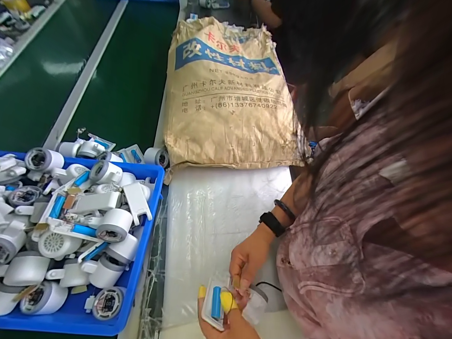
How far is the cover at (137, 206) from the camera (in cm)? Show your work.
Edge pixels: (126, 185), (139, 224)
Physical size ≈ 10.1 cm
Size in the image = sqrt((139 - 126)^2 + (224 - 185)^2) = 41 px
Focal length ≈ 200 px
Depth = focal length * physical size / size in the image = 200 * 10.1 / 41 = 49.3 cm
